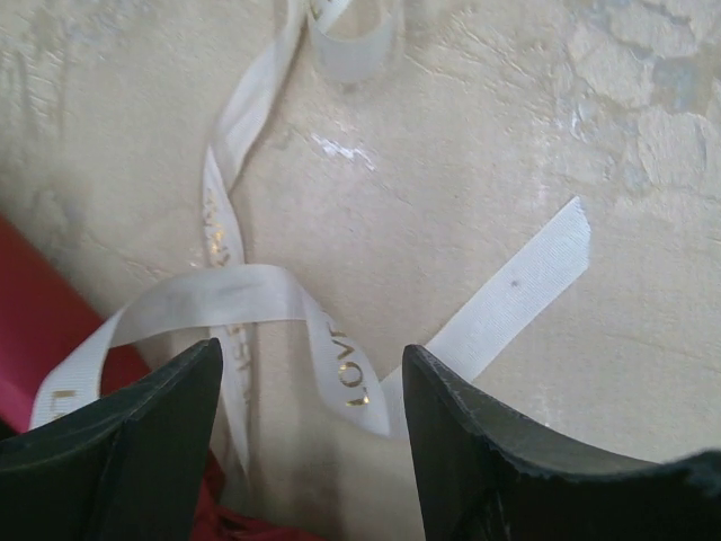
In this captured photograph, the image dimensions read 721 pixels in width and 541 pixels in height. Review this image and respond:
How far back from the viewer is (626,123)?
216mm

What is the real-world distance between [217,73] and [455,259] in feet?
0.44

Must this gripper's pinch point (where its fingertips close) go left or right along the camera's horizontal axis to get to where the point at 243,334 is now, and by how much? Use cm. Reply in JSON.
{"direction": "left", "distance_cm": 3.6}

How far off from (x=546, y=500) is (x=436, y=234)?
0.17m

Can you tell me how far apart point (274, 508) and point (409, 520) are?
0.06 metres

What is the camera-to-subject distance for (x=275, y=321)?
212mm

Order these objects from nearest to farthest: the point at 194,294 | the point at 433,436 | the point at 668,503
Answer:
the point at 668,503 → the point at 433,436 → the point at 194,294

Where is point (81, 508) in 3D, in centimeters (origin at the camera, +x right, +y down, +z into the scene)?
(-3.7, 3.2, 6.2)

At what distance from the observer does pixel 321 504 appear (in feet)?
0.69

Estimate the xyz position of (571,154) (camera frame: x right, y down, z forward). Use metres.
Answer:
(0.091, -0.050, 0.215)

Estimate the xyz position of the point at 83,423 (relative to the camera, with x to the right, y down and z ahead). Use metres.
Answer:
(-0.047, 0.026, 0.080)

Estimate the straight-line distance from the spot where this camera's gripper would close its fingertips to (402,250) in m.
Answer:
0.08

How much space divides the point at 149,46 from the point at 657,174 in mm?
230

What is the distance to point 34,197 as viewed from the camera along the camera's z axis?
210 millimetres

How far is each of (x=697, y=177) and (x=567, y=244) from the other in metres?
0.06

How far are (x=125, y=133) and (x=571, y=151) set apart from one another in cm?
19.7

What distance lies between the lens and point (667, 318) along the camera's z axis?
21.6 centimetres

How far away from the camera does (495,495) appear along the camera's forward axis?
6.6cm

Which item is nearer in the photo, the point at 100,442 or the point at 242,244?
the point at 100,442

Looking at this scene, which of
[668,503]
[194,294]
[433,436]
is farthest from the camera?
[194,294]

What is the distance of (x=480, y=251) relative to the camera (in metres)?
0.21

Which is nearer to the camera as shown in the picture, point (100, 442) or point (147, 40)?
point (100, 442)

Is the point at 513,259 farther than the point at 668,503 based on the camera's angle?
Yes

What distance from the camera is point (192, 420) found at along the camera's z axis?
0.369 feet

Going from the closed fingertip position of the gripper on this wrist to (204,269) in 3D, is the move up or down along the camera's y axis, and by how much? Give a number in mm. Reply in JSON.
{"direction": "up", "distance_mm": 25}

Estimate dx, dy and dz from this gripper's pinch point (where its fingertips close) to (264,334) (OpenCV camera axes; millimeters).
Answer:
(-27, 3, 64)

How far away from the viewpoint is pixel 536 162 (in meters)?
0.21
